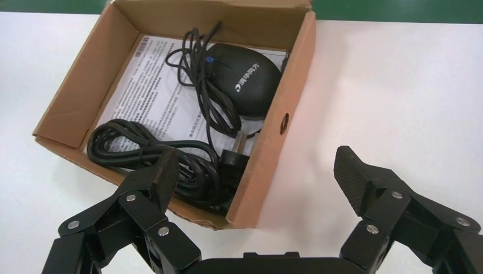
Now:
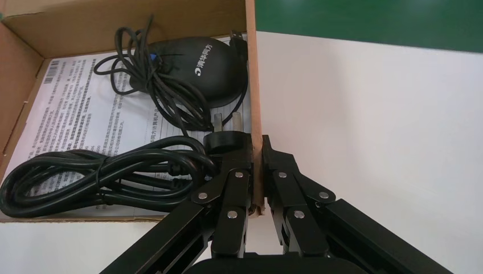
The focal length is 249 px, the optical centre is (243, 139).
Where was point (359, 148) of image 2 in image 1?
[382, 149]
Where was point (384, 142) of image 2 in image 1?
[412, 140]
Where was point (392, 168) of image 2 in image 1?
[425, 171]
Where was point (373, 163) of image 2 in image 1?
[401, 166]
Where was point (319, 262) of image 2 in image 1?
on the gripper
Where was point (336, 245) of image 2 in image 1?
on the gripper
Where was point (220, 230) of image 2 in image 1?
on the gripper
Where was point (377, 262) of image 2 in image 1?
on the gripper
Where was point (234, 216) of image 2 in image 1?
on the gripper
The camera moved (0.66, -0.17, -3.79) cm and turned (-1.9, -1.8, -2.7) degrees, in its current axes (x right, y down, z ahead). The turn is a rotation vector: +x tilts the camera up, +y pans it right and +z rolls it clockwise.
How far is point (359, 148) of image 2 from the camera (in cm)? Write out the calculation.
Match in image 1: (382, 149)
Lens distortion: small
With the camera's turn undone = (382, 149) rotated by (1.9, 1.8, 2.7) degrees = (392, 148)
Disparity in x = 392 - 359 = 33 px
Pixels from centre = 392 - 243 = 149 px
Depth = (focal length · move right - pixels from centre · move ahead) / disparity = (249 · 0.66 - 149 · (-3.79)) / 33 = (164.34 - (-564.71)) / 33 = 729.05 / 33 = 22.1 cm
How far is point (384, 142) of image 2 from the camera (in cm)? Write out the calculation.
Match in image 1: (412, 140)
Lens distortion: small
With the camera's turn undone = (412, 140) rotated by (1.9, 1.8, 2.7) degrees = (424, 140)
Disparity in x = 424 - 384 = 40 px
Pixels from centre = 424 - 243 = 181 px
Depth = (focal length · move right - pixels from centre · move ahead) / disparity = (249 · 0.66 - 181 · (-3.79)) / 40 = (164.34 - (-685.99)) / 40 = 850.33 / 40 = 21.3 cm
